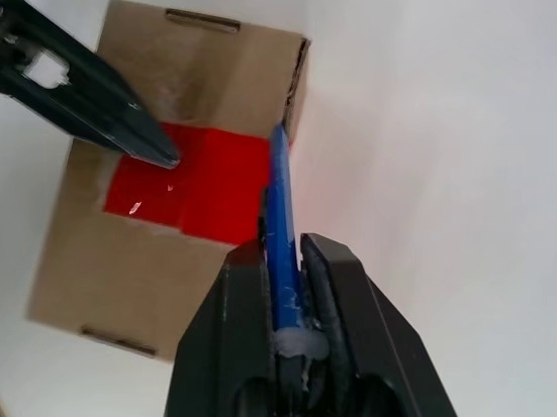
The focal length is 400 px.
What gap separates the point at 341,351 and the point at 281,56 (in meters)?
0.134

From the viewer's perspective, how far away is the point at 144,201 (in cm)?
15.7

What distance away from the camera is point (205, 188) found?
156 mm

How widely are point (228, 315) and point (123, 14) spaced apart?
15.8 cm

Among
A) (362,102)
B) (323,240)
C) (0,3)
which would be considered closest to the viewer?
(323,240)

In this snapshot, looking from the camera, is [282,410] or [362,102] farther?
[362,102]

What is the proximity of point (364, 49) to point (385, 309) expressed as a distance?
194mm

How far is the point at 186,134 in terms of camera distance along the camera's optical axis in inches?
6.31

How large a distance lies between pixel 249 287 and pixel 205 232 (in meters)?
0.089

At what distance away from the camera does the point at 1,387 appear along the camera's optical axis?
0.223 metres

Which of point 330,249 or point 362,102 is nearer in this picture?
point 330,249

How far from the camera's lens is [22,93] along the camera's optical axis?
136 mm

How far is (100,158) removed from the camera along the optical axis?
160 millimetres

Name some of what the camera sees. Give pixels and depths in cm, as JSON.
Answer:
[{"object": "blue cutter", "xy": [279, 225], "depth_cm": 8.8}]

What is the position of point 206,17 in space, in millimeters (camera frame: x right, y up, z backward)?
(-30, 80, -167)

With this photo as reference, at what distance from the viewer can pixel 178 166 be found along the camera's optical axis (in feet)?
0.518

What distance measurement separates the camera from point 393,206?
0.217 meters

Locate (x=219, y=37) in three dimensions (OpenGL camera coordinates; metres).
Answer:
(-0.025, 0.071, -0.166)
